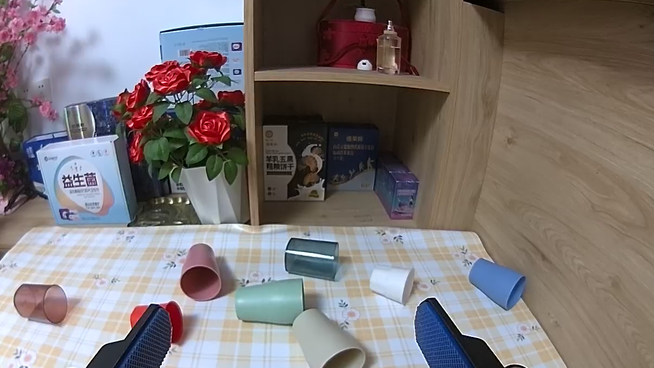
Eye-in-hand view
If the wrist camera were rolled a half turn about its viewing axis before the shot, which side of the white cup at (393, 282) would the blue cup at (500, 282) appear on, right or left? left
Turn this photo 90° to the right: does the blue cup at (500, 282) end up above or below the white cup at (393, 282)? below
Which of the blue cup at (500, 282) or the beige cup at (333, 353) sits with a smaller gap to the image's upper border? the blue cup
